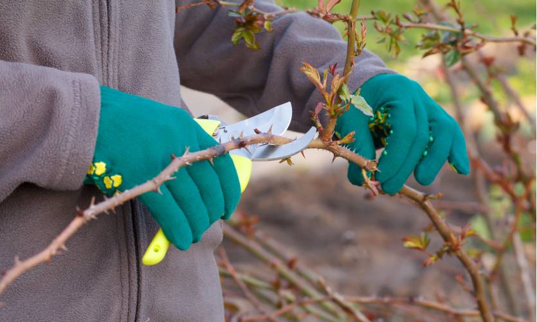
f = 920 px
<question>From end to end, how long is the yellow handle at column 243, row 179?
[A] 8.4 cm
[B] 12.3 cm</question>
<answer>B</answer>
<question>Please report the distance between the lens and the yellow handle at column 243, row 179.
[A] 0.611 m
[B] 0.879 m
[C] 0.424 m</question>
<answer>B</answer>
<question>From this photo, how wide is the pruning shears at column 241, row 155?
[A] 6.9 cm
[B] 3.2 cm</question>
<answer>A</answer>
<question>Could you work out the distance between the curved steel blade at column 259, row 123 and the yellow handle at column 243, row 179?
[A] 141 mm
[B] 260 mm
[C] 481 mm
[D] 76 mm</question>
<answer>D</answer>
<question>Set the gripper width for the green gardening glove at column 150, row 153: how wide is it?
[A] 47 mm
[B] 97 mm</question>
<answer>B</answer>
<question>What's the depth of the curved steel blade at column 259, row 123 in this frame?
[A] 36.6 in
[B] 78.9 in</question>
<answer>A</answer>
